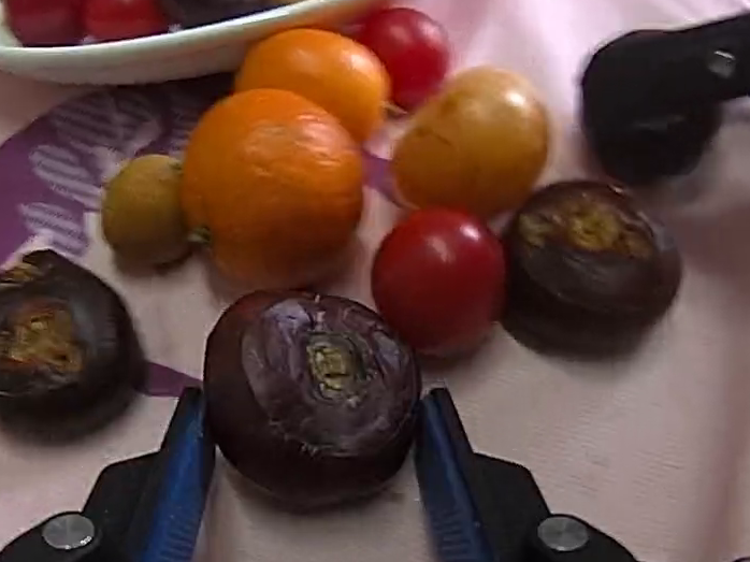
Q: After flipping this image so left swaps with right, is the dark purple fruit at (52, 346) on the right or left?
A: right
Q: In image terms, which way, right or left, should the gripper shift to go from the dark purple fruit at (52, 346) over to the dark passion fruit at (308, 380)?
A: right
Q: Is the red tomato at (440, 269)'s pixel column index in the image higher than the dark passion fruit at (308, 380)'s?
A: yes
